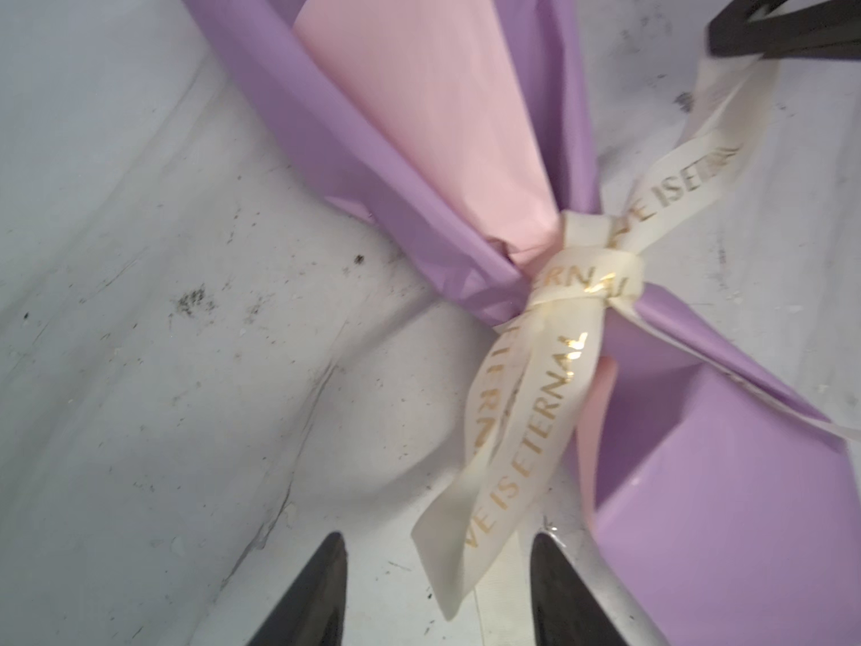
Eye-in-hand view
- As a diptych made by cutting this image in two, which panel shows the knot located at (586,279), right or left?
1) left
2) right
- 2) right
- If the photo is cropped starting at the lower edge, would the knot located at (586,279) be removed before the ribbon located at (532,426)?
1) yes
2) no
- 2) no
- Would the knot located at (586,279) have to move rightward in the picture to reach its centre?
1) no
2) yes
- 1) no
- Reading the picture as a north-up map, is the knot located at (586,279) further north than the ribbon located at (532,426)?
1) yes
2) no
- 1) yes
